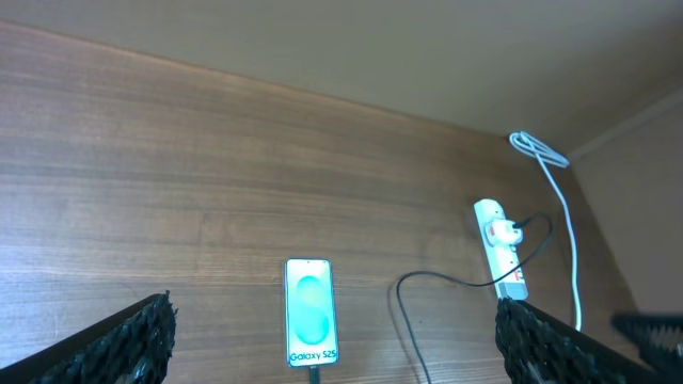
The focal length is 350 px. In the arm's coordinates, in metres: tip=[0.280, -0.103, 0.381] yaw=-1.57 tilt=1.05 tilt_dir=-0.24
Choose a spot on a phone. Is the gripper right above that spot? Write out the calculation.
Phone: pixel (310, 292)
Spot straight below the gripper: (213, 377)
Gap right in the image ≈ 0.113 m
Gap up in the image ≈ 0.113 m
Image right, in the arm's axes = (cos(yaw), sin(yaw)) = (cos(-1.57), sin(-1.57)) = (0.001, -1.000)
Image up, in the arm's axes = (-sin(yaw), cos(yaw)) = (1.000, 0.001)
Move = gap right · image right + gap up · image up = 0.113 · (0.001, -1.000) + 0.113 · (1.000, 0.001) = (0.113, -0.113) m
Goal = tip + move = (0.280, -0.103) + (0.113, -0.113) = (0.393, -0.216) m
Distance to move = √(0.113² + (-0.113)²) = 0.160 m
Lined up (within 0.02 m)? 0.160 ≥ 0.02, so no
